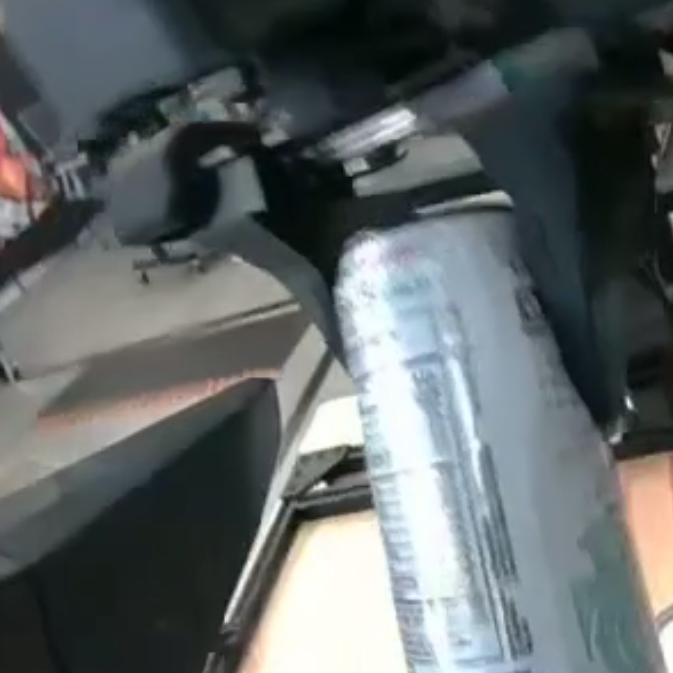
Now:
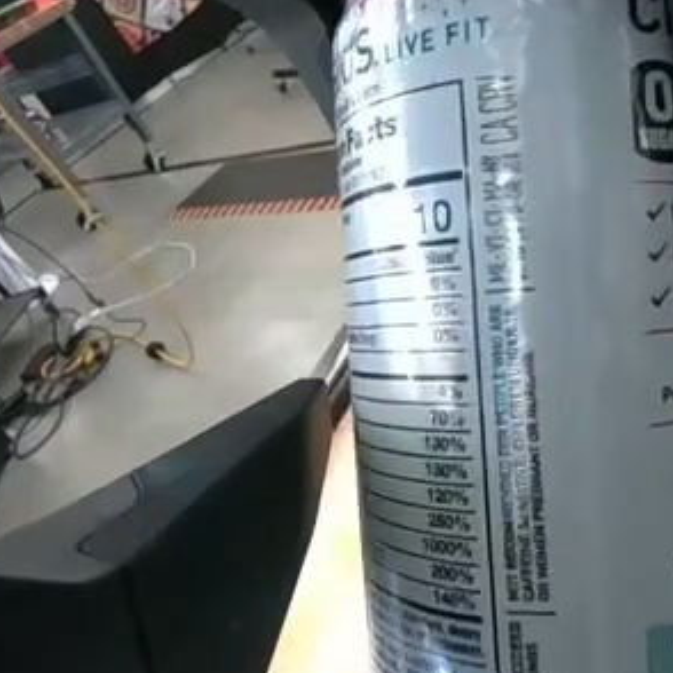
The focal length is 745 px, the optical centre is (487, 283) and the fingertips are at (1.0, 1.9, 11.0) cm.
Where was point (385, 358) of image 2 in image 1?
[397, 460]
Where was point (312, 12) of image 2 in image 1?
[312, 268]
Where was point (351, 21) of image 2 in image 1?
[354, 277]
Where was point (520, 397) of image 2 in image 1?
[480, 468]
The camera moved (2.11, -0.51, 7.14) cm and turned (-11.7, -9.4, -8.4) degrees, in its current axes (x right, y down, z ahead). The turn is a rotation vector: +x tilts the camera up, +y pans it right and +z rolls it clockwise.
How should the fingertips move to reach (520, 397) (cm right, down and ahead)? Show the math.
Match in image 1: (480, 468)
Lens distortion: small
Corrected for the turn = (480, 468) rotated by (11.7, 9.4, 8.4) degrees = (586, 319)
Parallax in y = 319 - 397 = -78 px
Pixels from centre = 319 - 283 = 36 px
Depth = (focal length × move down - pixels from centre × move ahead) / parallax = (745 × (-0.51) - 36 × 7.14) / (-78) = (-379.95 - 257.04) / (-78) = -636.99 / (-78) = 8.2 cm
Right of the camera = (x - centre x) × depth / focal length = (520 - 487) × 8.2 / 745 = 0.4 cm
Down from the camera = (y - centre y) × depth / focal length = (397 - 283) × 8.2 / 745 = 1.3 cm
From the fingertips = (right, down, depth) - fingertips = (0.4, 1.3, 8.2) - (1.0, 1.9, 11.0) = (-0.6, -0.6, -2.8) cm
Between the fingers? maybe
